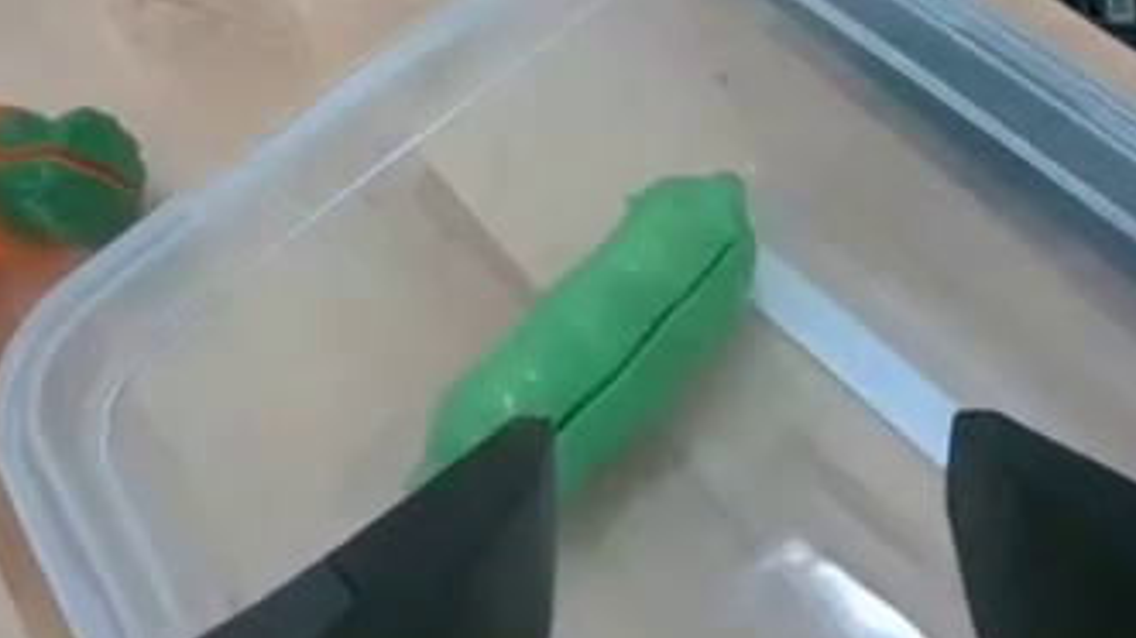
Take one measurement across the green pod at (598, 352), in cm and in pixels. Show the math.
Actual size ≈ 3.2 cm
Edge pixels: (540, 298), (660, 410)
Size in pixels = √((660 − 540)² + (410 − 298)²) = 164 px
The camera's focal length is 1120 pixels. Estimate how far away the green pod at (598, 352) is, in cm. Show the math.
Depth = focal length × actual size / size in pixels = 1120 × 3.2 / 164 = 21.9 cm
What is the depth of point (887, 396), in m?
0.225
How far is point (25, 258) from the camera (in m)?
0.289
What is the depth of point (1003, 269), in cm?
23.4
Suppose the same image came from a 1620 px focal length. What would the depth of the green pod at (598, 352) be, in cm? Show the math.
Depth = focal length × actual size / size in pixels = 1620 × 3.2 / 164 = 31.6 cm
